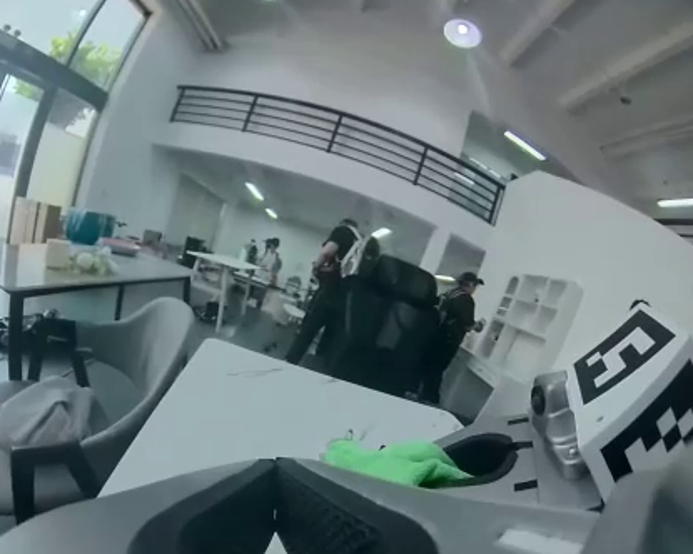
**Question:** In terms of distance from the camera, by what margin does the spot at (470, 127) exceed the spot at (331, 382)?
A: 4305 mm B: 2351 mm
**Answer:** A

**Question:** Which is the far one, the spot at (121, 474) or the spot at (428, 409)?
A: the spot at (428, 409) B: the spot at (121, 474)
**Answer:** A

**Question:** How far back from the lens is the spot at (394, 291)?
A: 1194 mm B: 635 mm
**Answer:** A

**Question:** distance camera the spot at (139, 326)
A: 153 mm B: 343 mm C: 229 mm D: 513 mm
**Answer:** D

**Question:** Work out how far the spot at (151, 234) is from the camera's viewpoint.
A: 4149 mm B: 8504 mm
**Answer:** A

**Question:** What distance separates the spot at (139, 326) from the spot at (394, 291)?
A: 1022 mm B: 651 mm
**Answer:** A

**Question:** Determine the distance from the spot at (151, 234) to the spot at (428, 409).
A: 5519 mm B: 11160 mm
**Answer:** A

